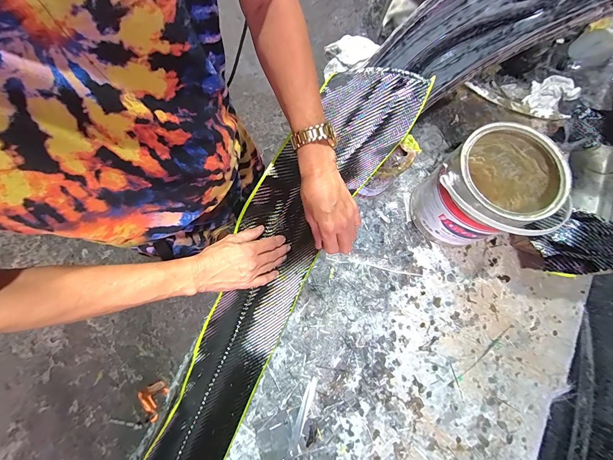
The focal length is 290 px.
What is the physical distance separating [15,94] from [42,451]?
69.64 inches

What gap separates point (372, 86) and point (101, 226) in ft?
1.522

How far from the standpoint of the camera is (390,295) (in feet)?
2.013

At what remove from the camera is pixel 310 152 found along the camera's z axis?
0.384 m

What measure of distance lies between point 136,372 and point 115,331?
0.203 metres

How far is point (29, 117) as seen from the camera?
188 mm

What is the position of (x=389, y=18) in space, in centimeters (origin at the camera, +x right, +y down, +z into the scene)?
(20.6, -53.0, 72.6)

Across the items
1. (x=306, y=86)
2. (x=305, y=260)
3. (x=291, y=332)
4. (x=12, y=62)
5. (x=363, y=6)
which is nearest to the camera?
(x=12, y=62)

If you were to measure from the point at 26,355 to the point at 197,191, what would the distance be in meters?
1.584

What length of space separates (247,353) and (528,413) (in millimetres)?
534

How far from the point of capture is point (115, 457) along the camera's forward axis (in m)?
1.224

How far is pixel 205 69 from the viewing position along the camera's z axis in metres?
0.319

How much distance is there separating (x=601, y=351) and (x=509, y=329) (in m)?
0.789

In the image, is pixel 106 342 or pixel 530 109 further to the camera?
pixel 106 342

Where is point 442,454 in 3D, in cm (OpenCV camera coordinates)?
(24.4, 40.6, 54.3)

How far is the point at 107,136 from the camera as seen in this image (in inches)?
9.75

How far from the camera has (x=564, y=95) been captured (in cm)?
72.9

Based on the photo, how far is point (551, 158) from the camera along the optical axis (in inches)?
18.54

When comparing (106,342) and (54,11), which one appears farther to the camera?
(106,342)

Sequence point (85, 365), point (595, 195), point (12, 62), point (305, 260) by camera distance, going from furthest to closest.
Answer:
1. point (85, 365)
2. point (595, 195)
3. point (305, 260)
4. point (12, 62)

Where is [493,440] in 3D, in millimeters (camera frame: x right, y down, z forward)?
(335, 378, 546)

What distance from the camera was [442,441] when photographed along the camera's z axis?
0.549 m

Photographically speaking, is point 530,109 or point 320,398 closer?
point 320,398
